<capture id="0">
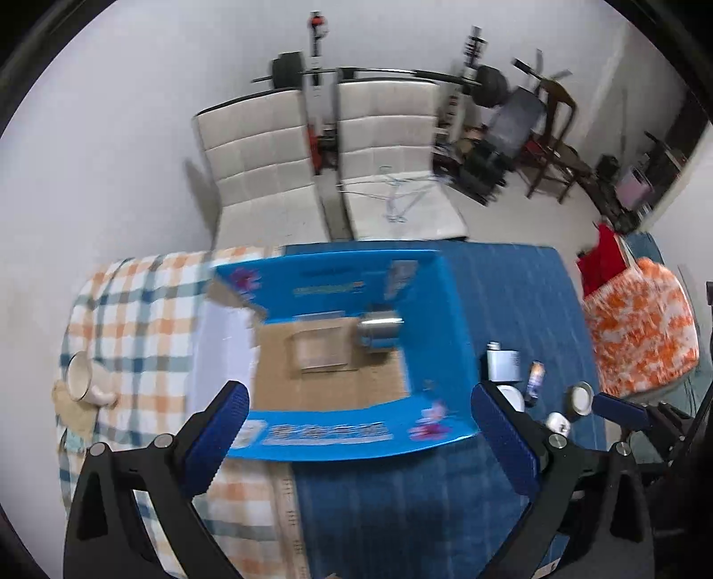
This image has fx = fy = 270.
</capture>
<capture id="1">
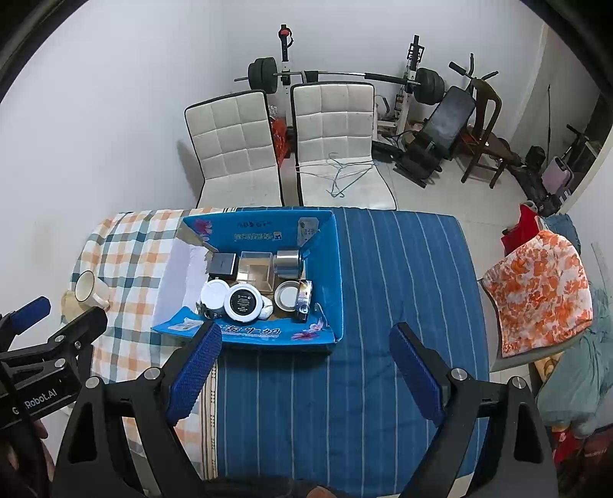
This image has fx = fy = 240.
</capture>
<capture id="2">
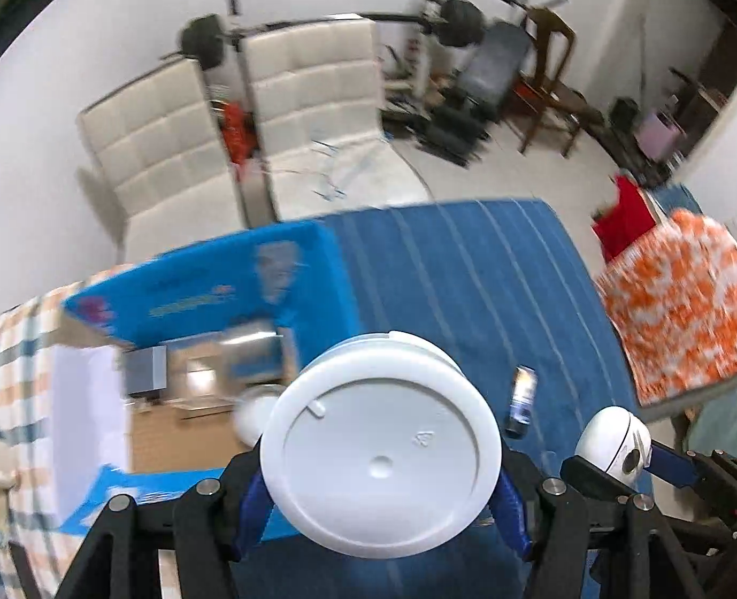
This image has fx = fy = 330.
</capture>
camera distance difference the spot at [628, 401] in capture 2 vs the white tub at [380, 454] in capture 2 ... 25.8 cm
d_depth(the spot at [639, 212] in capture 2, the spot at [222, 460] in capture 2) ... 84.0 cm
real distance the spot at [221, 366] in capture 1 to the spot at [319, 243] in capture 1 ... 31.9 cm
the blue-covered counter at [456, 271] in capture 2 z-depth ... 40.5 cm
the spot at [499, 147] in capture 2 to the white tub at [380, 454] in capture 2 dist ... 199.8 cm
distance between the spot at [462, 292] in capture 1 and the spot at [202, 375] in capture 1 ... 56.7 cm
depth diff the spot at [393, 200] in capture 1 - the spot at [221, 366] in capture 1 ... 57.4 cm
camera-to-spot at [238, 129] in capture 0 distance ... 74.5 cm
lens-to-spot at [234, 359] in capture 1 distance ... 42.2 cm
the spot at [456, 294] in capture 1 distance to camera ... 46.7 cm
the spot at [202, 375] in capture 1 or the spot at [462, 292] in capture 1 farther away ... the spot at [462, 292] in capture 1
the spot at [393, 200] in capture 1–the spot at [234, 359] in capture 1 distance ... 91.1 cm
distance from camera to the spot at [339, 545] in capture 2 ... 7.5 cm
